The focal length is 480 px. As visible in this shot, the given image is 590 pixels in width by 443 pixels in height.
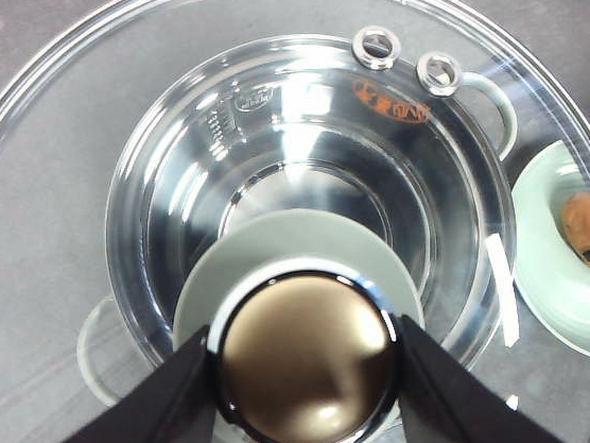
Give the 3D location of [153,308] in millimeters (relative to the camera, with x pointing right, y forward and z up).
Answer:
(-84, 292, -52)

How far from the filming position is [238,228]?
0.426 feet

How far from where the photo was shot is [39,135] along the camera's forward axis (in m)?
0.435

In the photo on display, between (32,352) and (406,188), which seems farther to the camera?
(32,352)

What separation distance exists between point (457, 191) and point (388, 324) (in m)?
0.223

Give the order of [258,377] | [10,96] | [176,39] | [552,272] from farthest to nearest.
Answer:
1. [176,39]
2. [552,272]
3. [10,96]
4. [258,377]

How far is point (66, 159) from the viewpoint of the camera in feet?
1.418

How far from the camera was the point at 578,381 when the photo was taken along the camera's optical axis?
410mm

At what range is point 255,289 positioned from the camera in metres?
0.108

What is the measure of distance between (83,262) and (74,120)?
5.04 inches

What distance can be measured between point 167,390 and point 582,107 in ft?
1.621

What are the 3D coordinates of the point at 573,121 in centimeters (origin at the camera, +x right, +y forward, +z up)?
(9.7, 16.5, 3.5)

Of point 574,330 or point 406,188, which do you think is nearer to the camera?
point 406,188

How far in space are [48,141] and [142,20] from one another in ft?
1.074

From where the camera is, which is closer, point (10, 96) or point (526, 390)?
point (10, 96)

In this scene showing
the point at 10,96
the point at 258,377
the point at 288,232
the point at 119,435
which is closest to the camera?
the point at 119,435

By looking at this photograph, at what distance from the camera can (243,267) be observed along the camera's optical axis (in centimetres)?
12.4

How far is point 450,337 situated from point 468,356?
0.059 feet

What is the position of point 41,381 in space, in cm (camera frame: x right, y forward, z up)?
(-20.2, 39.7, -12.8)

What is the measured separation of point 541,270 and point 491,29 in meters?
0.325

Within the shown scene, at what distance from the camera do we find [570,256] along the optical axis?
429 millimetres

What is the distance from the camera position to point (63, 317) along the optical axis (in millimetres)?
407

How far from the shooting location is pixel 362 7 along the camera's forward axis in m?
0.465
